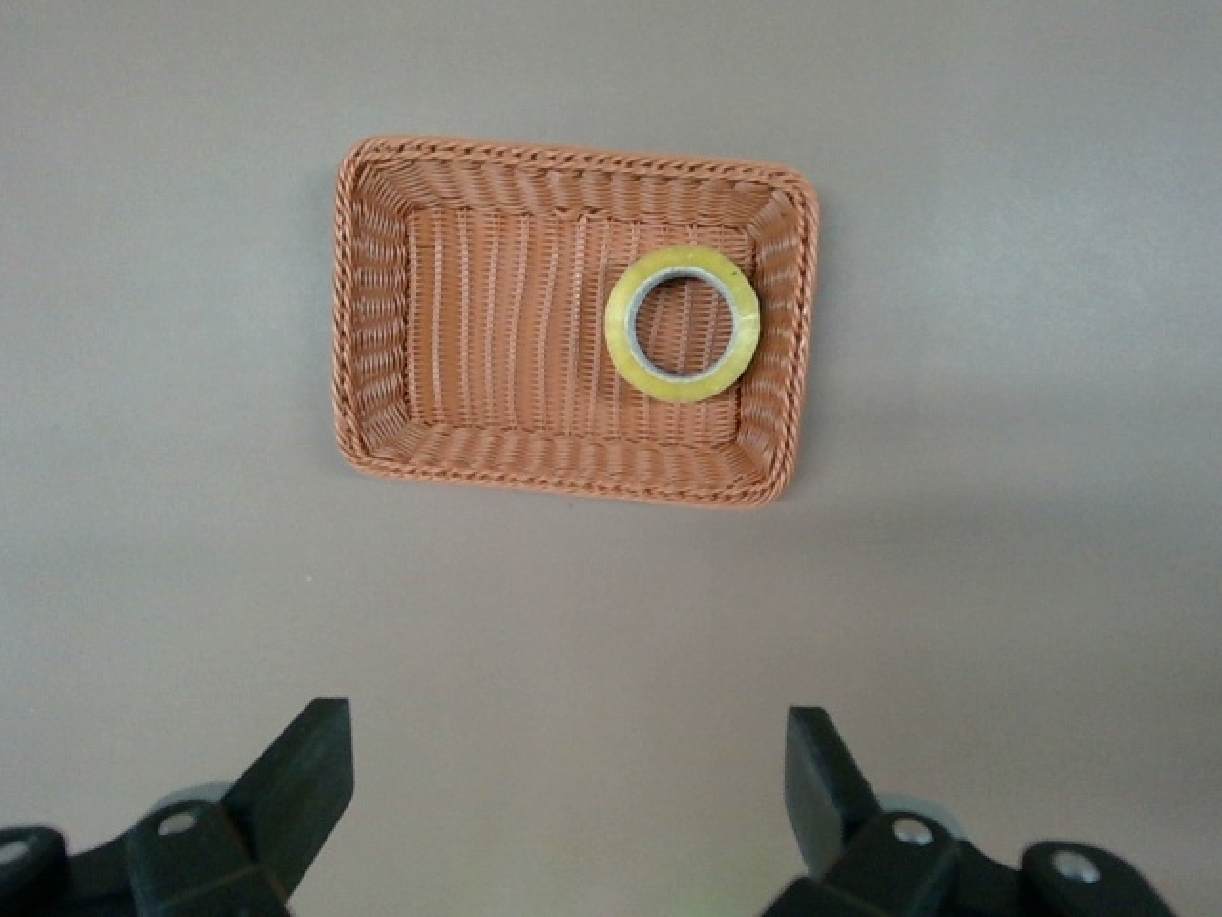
length the basket please
1: 19.3 inches
2: 27.6 inches
3: 13.5 inches
4: 39.4 inches

3: 13.5 inches

Width of the basket please.
1: 5.8 inches
2: 9.5 inches

2: 9.5 inches

For this image, determine the depth of the basket.
1: 11.6 inches
2: 23.2 inches

2: 23.2 inches

